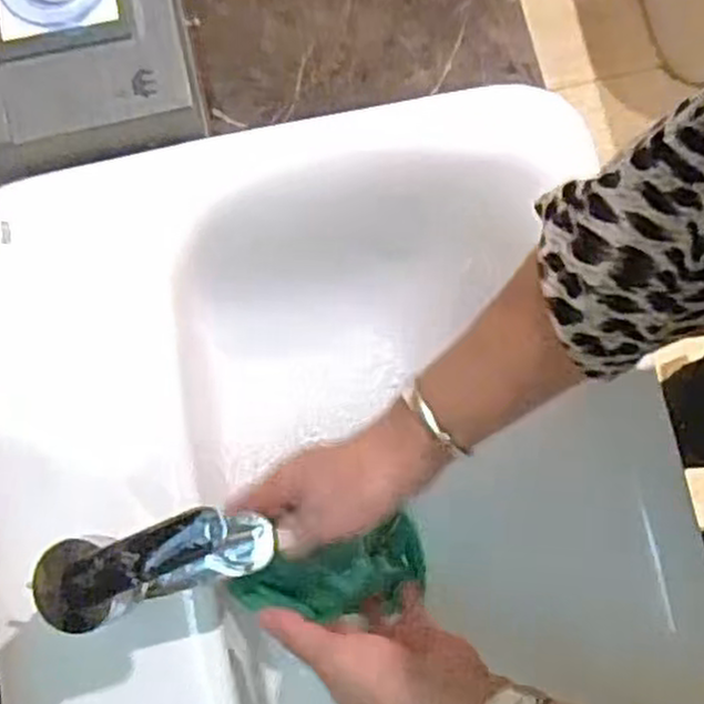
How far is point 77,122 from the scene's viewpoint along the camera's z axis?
0.524 meters

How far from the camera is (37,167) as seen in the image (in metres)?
0.547

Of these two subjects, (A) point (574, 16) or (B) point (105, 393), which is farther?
(A) point (574, 16)

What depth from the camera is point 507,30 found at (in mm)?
689

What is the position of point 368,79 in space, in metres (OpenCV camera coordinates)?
(0.014, -0.228, 0.681)

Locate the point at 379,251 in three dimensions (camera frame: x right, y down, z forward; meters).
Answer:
(0.020, -0.075, 0.604)

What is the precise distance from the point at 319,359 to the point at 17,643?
0.945ft

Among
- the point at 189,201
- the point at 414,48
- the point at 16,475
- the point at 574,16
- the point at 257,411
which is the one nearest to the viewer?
the point at 16,475

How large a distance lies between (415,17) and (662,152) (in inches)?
16.25

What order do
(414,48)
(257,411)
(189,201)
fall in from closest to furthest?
(189,201)
(257,411)
(414,48)

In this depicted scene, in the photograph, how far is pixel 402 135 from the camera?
566 mm

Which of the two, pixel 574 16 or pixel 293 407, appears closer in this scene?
pixel 293 407

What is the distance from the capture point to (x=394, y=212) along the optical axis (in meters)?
0.590

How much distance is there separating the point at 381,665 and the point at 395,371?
10.66 inches

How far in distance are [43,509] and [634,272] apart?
377 millimetres

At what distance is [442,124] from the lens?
1.860ft

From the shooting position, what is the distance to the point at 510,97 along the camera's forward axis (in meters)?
0.565

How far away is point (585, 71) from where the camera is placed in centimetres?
142.4

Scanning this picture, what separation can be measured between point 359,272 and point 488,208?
0.104m

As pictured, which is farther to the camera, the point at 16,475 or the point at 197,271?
the point at 197,271

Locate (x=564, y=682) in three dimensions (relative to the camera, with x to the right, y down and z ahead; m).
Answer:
(0.146, 0.226, 0.549)

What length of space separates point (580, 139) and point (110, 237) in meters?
0.329

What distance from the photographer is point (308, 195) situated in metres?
0.578
